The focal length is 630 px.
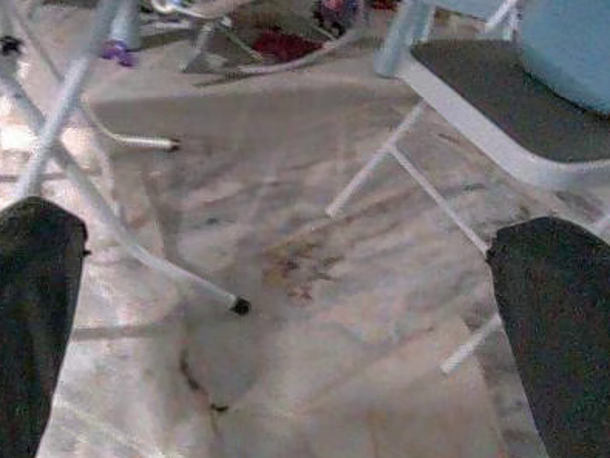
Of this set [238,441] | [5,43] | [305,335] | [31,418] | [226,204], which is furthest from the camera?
[226,204]

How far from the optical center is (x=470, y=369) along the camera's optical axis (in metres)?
1.081

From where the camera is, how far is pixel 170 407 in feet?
3.043

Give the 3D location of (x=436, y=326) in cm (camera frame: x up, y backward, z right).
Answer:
(-16.9, -113.7, 22.5)

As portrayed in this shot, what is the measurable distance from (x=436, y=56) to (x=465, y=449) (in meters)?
0.605

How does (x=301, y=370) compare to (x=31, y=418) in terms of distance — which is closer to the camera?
(x=31, y=418)

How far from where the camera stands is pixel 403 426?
3.225 ft

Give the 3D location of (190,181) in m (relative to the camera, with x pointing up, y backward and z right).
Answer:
(0.100, -1.315, -0.242)

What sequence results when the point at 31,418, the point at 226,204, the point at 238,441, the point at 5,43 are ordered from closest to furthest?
1. the point at 31,418
2. the point at 5,43
3. the point at 238,441
4. the point at 226,204

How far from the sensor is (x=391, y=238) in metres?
1.285

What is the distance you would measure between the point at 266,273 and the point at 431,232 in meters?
0.370

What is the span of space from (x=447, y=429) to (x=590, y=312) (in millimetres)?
977

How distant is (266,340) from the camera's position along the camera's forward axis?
41.26 inches

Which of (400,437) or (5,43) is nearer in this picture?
(5,43)

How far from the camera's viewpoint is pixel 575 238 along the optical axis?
9.5 centimetres

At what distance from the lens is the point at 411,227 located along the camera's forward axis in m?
1.319

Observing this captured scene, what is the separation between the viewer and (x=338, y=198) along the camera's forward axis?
4.224 ft

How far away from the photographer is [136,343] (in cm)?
99.3

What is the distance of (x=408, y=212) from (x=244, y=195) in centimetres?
34.5

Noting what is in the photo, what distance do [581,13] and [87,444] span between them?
943 millimetres

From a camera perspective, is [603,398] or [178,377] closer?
[603,398]

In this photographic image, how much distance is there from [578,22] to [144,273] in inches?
31.23

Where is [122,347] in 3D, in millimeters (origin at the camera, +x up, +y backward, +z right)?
(-189, -983, -290)
